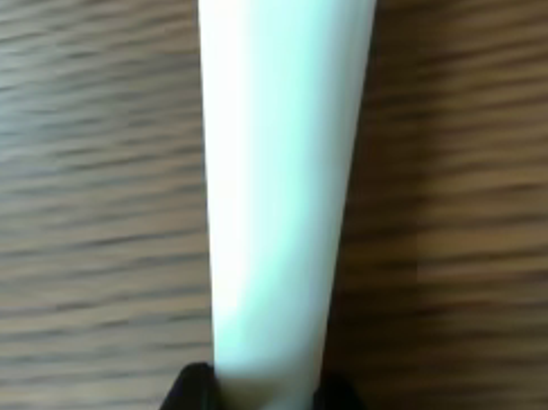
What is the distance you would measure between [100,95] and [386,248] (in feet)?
0.14

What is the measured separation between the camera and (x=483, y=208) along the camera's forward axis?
0.292ft

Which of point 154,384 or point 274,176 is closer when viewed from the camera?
point 274,176

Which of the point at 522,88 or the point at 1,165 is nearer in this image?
the point at 522,88

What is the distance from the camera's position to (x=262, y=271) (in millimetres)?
88

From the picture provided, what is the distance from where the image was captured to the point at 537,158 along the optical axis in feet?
0.28

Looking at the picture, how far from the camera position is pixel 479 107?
0.09m

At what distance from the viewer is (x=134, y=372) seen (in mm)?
109

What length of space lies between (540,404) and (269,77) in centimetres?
5.4

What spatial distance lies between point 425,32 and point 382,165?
17 millimetres

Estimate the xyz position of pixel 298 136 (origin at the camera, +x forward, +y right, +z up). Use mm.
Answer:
(81, 3, 8)

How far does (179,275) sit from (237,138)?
0.089 ft

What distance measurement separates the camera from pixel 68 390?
113 mm

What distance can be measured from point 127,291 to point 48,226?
1.5 centimetres

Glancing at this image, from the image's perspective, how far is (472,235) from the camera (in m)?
0.09

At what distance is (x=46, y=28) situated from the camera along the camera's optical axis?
9.6cm

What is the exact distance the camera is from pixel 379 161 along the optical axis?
9.0cm

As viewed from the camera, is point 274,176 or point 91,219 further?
point 91,219

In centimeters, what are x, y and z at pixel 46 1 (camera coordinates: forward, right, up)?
(9.5, -3.0, 2.7)

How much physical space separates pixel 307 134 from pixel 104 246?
0.04 metres

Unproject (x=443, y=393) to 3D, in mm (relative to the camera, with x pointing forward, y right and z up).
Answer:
(98, 22, -24)
